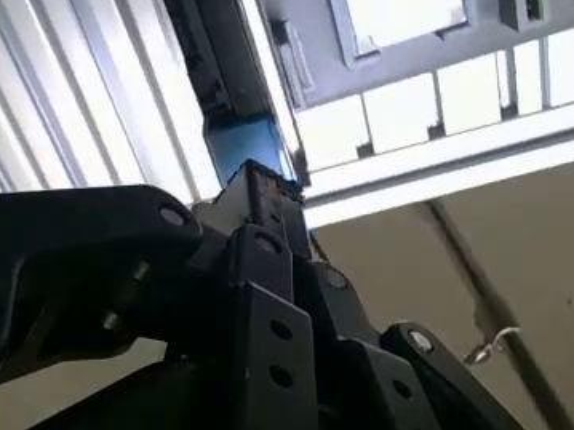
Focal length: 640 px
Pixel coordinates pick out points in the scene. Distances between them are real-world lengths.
How far do you reckon the point at (x=283, y=115) is from the point at (x=66, y=2)? Use a full sentence.

The point at (x=283, y=115) and the point at (x=66, y=2) are 17.7 cm apart.

Tell me if the point at (x=56, y=104) is beyond 20 cm from the camera. (Y/N)

Y

What's the camera depth reading for the point at (x=453, y=171)? Use a full sentence.

Looking through the camera, the point at (x=453, y=171) is about 36.0 cm away.

Which object has the greater depth, the point at (x=293, y=189) or the point at (x=66, y=2)? Use a full sentence.

Of the pair the point at (x=293, y=189) and the point at (x=66, y=2), the one farther out is the point at (x=66, y=2).

camera to the point at (x=67, y=90) distance pls
Use a full sentence.

Relative to the camera, the point at (x=67, y=90) sits at a depth of 32.0 cm.

Checking: how far is the point at (x=283, y=115) from my camera right now? Tell me briefly.

The scene depth at the point at (x=283, y=115) is 17.5 cm.

what depth is the point at (x=287, y=384) at
Use a full sentence.

Looking through the camera, the point at (x=287, y=384) is about 8.6 cm away.

